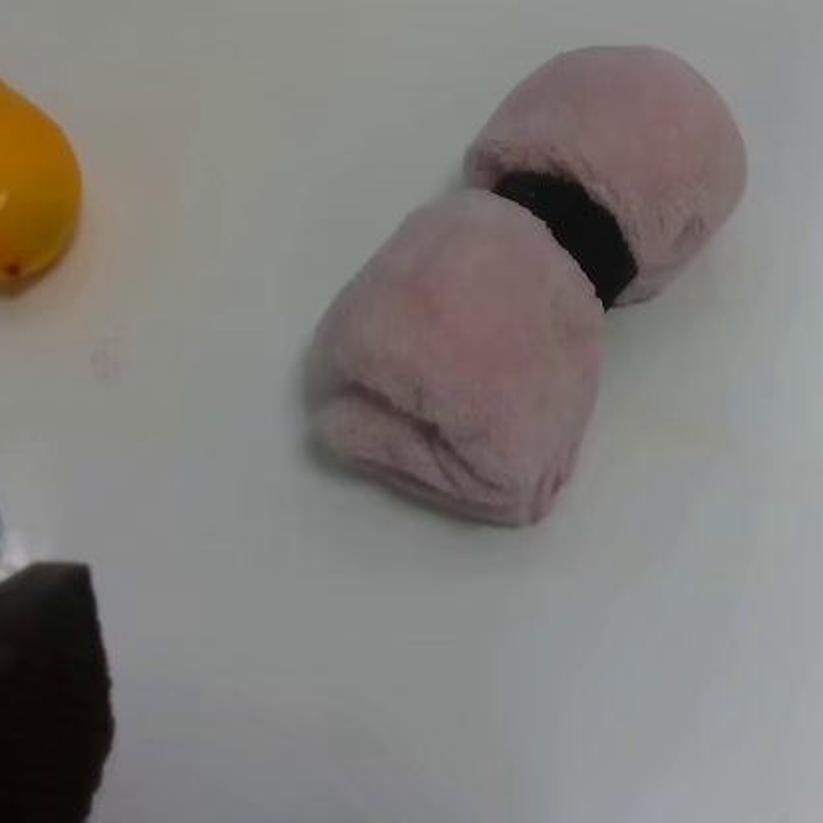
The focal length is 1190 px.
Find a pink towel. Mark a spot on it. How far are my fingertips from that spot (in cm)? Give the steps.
Where the fingertips would meet: at (624, 660), depth: about 12.0 cm
Pink towel: at (456, 354), depth: about 35.5 cm
Forward = object depth - fingertip depth = 35.5 - 12.0 = 23.5 cm
Right of the fingertips: about -4.1 cm
Down from the fingertips: about -3.0 cm
Straight-line distance = sqrt(forward^2 + right^2 + down^2) = sqrt(23.5^2 + (-4.1)^2 + (-3.0)^2) = 24.0 cm
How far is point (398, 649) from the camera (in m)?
0.38
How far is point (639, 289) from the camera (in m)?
0.43
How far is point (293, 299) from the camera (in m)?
0.46
